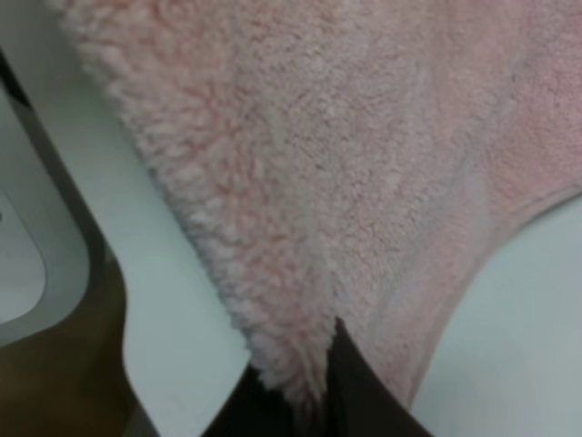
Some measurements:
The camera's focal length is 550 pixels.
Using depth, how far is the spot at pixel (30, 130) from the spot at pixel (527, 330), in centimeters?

24.0 cm

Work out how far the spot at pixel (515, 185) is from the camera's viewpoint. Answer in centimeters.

Estimated at 24.0 cm.

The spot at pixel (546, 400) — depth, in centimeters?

I'd estimate 27.4 cm.

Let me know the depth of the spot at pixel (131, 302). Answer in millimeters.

Estimated at 246 mm.

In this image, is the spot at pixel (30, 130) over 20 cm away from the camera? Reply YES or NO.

YES

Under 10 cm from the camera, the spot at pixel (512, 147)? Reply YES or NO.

NO

